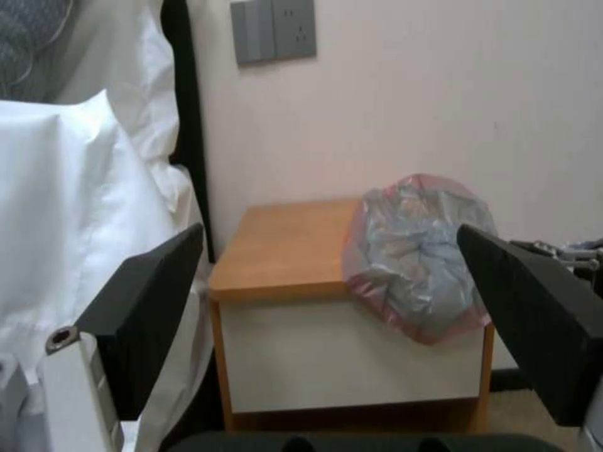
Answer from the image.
From the camera's point of view, is pixel <428, 171> or pixel <266, 269> farther away?
pixel <428, 171>
Let me know the depth of pixel <311, 231>.
55.0 centimetres
How far off is pixel <294, 186> from whoever took this picture?
71.7 centimetres
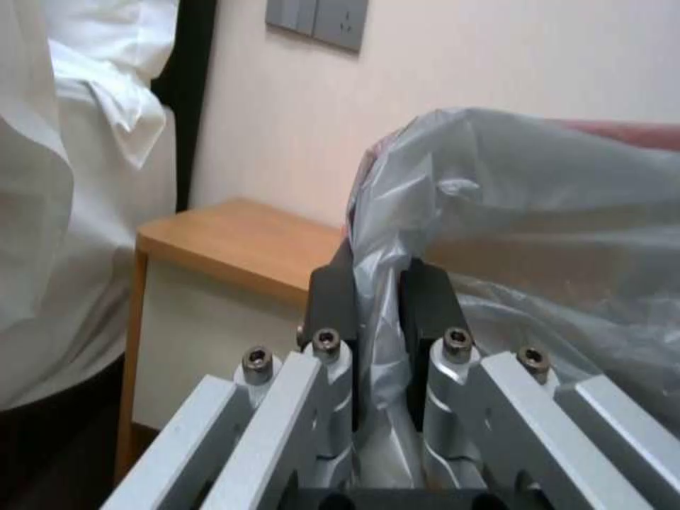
From the camera's point of view, is pixel <86, 386> or pixel <18, 367> farther away?
pixel <86, 386>
Let me know the depth of pixel <156, 168>.
50.4 centimetres
How far off is pixel <554, 47> from whoever took this picture?
60.8 centimetres
